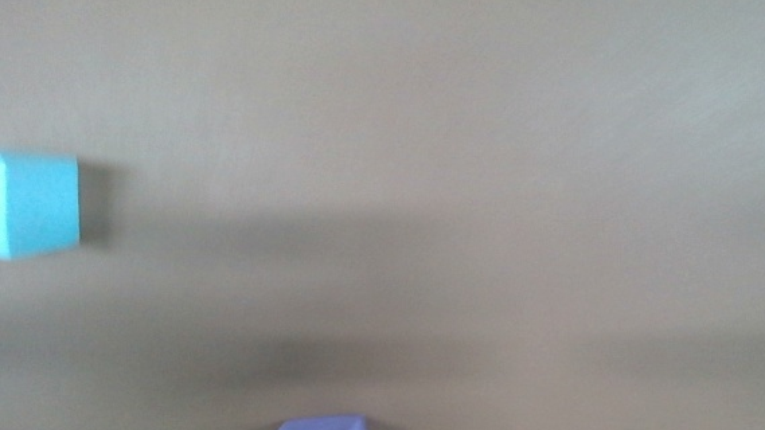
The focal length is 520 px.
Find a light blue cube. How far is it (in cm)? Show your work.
Location: (41, 214)
Edge pixels: (39, 156), (39, 253)
Size in the image = 253 − 156 = 97 px
Real size ≈ 6.2 cm
Distance from the camera = focal length × real size ÷ size in the image = 520 × 6.2 ÷ 97 = 33.2 cm
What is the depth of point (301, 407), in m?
0.39
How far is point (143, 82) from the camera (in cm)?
34.9
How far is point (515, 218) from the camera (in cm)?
34.2
